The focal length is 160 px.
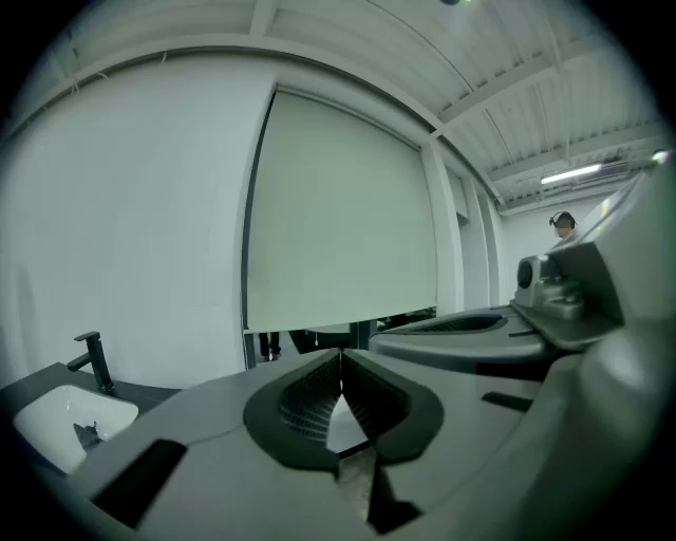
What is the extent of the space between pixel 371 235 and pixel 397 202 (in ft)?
1.275

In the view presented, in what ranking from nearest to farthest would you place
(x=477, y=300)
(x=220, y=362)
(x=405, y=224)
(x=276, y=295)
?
1. (x=220, y=362)
2. (x=276, y=295)
3. (x=405, y=224)
4. (x=477, y=300)

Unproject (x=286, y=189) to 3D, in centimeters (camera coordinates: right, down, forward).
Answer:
(-27.1, -43.9, 78.1)

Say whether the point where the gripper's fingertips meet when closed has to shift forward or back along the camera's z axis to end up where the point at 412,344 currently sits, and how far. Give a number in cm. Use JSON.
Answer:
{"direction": "back", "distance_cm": 4.0}

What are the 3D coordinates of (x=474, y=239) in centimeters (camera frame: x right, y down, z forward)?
(164.9, -38.1, 153.7)

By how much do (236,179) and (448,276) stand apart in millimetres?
1500

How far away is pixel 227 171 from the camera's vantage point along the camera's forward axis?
0.457m

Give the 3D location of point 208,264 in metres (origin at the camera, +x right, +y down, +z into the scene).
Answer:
(-0.409, -0.020, 0.426)

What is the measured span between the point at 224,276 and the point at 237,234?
0.558 feet

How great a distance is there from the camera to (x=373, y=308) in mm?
957

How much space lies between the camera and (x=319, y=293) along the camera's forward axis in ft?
2.716

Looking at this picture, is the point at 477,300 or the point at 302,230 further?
the point at 477,300

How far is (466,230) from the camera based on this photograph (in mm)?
1617

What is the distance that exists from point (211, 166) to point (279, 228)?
41.0 cm

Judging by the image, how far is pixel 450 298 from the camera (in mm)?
1135

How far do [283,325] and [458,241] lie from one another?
148.0cm

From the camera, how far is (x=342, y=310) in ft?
2.872

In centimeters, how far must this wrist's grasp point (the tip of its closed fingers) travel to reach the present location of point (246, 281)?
70.6

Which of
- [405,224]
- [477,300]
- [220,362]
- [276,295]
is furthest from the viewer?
[477,300]

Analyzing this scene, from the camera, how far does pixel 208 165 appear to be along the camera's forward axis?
42.4 cm

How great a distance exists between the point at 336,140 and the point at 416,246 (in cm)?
97.2

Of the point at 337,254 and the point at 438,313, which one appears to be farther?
the point at 438,313

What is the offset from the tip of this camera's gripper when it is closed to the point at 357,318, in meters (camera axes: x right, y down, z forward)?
(0.113, 0.228, 0.801)

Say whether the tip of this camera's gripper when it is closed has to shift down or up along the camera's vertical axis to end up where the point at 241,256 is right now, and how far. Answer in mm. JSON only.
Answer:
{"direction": "up", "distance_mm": 121}

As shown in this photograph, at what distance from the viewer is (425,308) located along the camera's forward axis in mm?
1159

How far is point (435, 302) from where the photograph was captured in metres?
1.218
